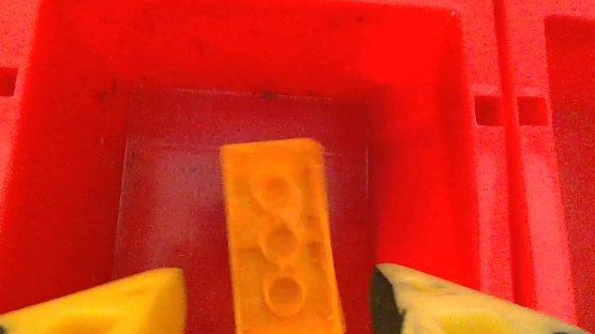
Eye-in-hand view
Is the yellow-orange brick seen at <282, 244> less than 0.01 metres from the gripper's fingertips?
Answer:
no
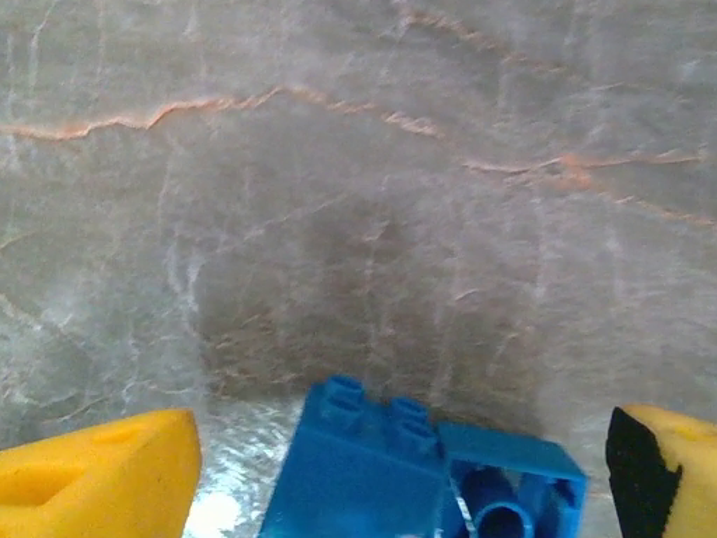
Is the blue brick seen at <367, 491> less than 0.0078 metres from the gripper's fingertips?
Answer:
no
